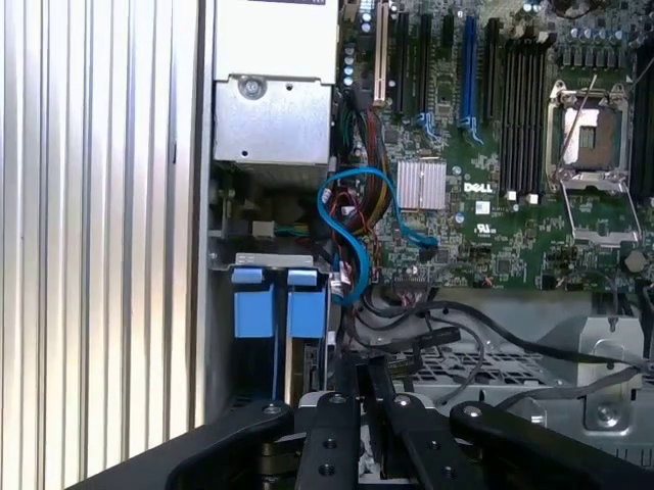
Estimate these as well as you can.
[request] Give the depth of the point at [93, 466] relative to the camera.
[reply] 375 mm.
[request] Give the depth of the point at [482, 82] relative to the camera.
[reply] 364 mm.
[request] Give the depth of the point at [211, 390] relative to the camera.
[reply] 246 mm.
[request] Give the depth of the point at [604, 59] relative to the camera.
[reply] 368 mm.
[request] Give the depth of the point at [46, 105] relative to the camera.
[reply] 367 mm.
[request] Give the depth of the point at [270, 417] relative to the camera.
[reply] 96 mm.
